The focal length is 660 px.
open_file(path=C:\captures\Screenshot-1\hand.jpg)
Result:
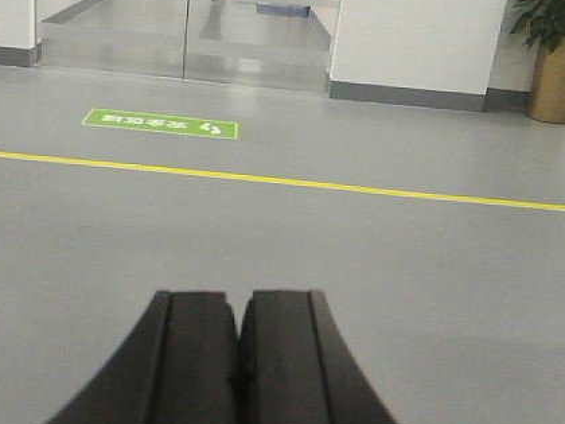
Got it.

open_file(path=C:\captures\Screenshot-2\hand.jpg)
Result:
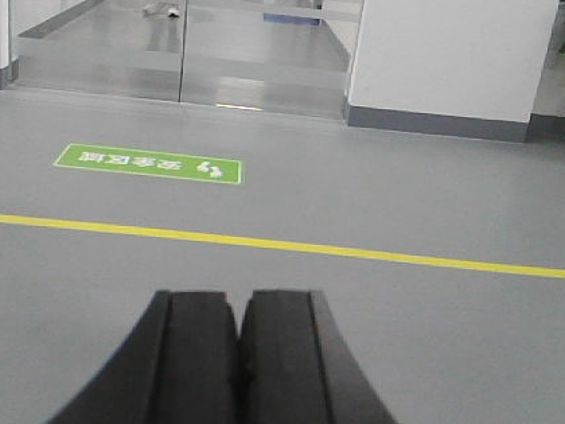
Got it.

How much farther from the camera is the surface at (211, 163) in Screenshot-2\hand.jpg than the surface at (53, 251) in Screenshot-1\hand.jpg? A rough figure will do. 0.9 meters
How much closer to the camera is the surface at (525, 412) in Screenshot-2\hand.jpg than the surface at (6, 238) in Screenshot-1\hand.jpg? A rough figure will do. 0.4 meters
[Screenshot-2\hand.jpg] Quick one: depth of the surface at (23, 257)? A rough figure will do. 1.9 meters
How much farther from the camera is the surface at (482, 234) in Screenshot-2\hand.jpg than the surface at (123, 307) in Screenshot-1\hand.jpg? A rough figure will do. 0.8 meters
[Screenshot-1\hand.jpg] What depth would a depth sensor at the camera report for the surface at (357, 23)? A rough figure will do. 3.9 meters
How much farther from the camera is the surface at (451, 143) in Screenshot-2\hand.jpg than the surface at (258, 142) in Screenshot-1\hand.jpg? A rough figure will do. 0.5 meters
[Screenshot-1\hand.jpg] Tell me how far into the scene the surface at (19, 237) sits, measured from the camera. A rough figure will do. 2.0 meters
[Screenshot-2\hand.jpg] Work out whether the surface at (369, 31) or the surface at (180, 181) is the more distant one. the surface at (369, 31)
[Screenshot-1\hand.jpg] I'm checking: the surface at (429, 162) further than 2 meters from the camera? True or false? true
